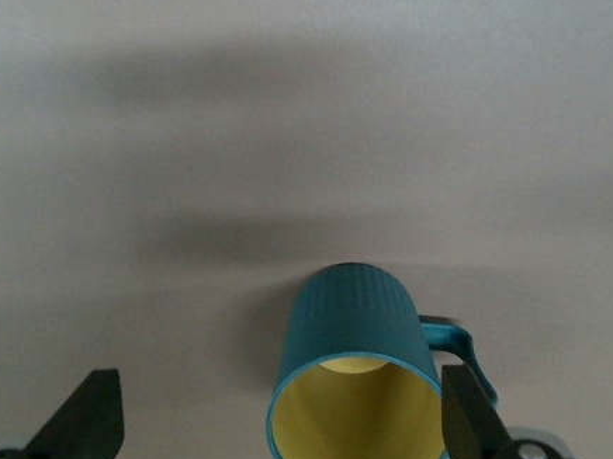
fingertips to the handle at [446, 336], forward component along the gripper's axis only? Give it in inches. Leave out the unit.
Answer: 5.8
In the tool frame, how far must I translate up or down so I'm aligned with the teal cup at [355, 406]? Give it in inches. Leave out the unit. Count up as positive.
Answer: -3.3
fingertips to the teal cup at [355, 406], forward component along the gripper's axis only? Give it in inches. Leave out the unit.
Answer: 5.1
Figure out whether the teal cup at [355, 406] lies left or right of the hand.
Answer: right
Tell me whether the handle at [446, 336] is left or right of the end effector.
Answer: right
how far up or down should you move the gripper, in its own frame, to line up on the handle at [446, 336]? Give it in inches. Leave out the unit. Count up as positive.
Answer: -2.0
